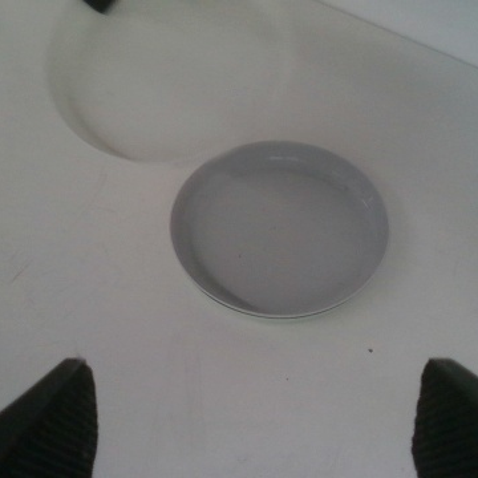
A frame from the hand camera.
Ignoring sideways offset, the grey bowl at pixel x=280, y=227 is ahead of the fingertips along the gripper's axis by 39.2 cm.
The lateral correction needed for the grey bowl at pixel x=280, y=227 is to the right.
